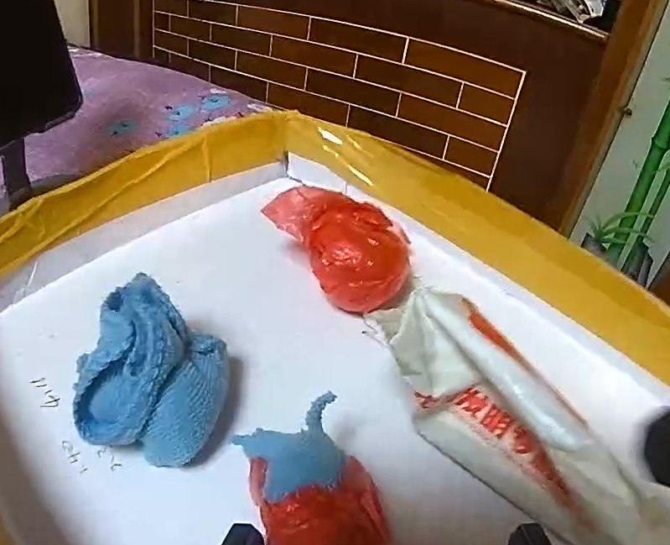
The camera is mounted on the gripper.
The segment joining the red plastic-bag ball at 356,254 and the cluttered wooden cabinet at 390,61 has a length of 0.765 m.
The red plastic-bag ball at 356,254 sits 0.207 m from the camera.
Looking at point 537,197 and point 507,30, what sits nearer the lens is point 507,30.
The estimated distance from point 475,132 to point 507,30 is 0.197 m.
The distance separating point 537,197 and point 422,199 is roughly 0.687 m.
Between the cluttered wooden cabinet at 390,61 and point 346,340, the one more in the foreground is point 346,340.
